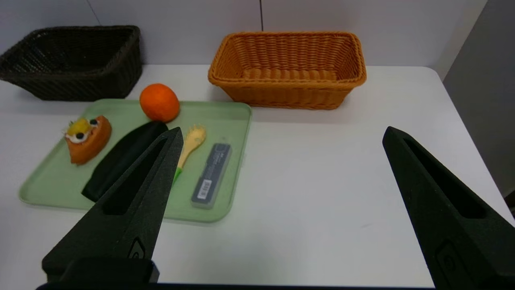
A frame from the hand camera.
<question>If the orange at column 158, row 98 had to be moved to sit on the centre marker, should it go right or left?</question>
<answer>right</answer>
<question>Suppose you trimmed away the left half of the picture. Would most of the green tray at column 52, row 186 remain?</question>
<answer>no</answer>
